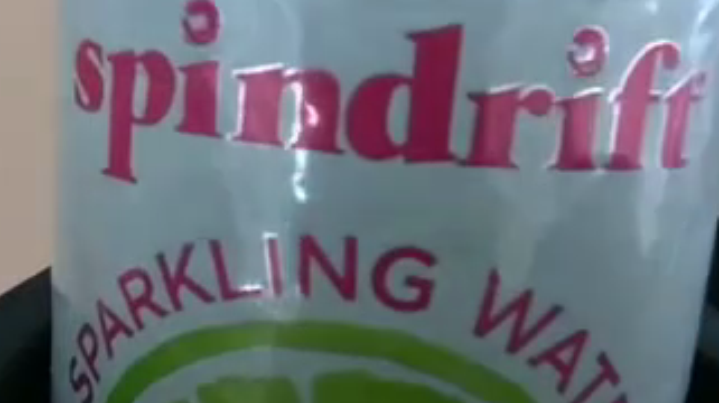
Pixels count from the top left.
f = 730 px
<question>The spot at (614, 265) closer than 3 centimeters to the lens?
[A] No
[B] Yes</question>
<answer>A</answer>
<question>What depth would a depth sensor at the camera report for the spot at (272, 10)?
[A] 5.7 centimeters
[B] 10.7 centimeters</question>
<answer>A</answer>
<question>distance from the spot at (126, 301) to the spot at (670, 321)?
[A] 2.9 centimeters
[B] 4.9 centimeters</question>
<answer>B</answer>
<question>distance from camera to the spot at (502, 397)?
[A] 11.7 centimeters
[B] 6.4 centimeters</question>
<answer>B</answer>
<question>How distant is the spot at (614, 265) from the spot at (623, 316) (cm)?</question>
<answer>0.5 centimeters</answer>
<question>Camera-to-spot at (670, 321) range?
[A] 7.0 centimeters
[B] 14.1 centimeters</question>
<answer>A</answer>
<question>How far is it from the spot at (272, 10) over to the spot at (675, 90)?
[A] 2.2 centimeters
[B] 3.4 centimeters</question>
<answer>B</answer>
